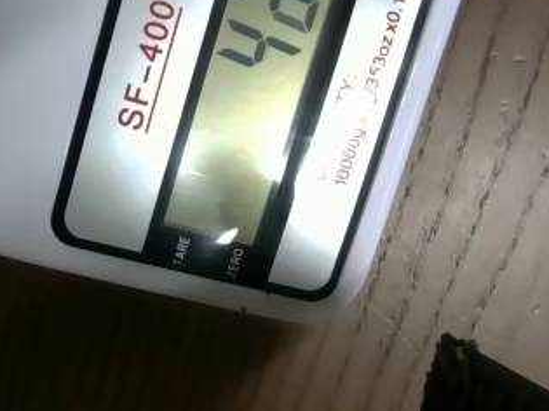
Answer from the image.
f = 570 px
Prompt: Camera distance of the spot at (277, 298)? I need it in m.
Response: roughly 0.111 m

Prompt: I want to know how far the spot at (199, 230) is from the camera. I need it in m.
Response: roughly 0.104 m

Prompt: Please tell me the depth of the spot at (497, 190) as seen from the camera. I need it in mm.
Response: roughly 136 mm

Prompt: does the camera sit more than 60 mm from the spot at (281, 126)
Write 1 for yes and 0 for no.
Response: 1

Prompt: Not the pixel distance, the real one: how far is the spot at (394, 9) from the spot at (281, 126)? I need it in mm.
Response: roughly 30 mm

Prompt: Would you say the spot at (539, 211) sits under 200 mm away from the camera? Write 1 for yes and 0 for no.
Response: 1

